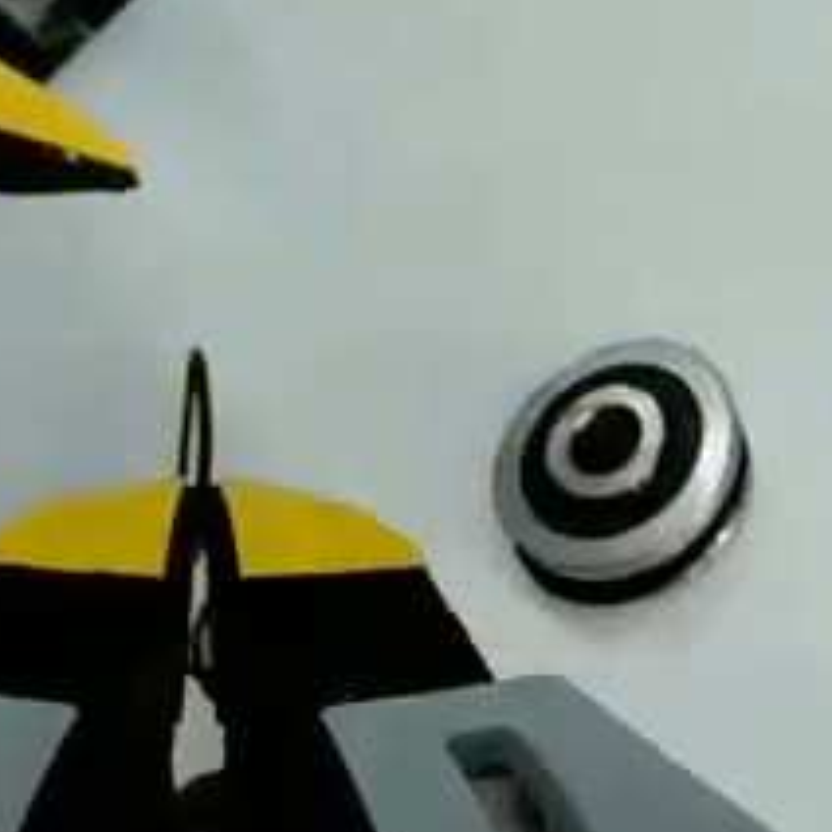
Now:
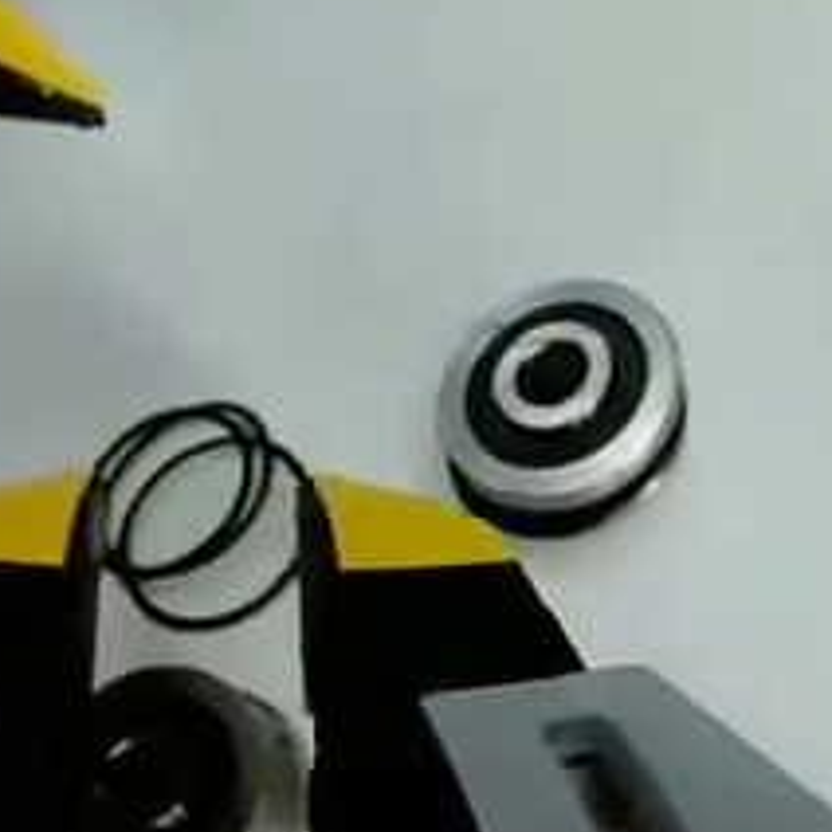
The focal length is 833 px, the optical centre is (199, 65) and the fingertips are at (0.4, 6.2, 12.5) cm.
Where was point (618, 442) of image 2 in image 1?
[677, 503]
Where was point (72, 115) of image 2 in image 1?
[104, 181]
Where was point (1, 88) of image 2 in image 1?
[27, 162]
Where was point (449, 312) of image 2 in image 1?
[498, 383]
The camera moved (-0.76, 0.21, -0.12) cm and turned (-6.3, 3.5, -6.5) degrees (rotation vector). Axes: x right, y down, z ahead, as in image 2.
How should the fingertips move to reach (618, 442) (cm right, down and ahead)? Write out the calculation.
Same point in image 1: (677, 503)
Lens distortion: too large to triangulate
Estimated depth ≈ 10.7 cm
Right of the camera ≈ 6.5 cm
Down from the camera ≈ 5.8 cm
From the fingertips = (right, down, depth) − fingertips = (6.5, 5.8, 10.7) − (0.4, 6.2, 12.5) = (6.1, -0.4, -1.8) cm
Is that point where the fingertips would close? no
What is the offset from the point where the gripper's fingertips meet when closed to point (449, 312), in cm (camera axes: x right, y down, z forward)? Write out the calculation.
Same point in image 1: (498, 383)
Lens distortion: too large to triangulate
Estimated depth ≈ 16.7 cm
Right of the camera ≈ 5.3 cm
Down from the camera ≈ 5.3 cm
From the fingertips = (right, down, depth) − fingertips = (5.3, 5.3, 16.7) − (0.4, 6.2, 12.5) = (4.9, -0.9, 4.2) cm
Is that point where the fingertips would close? no
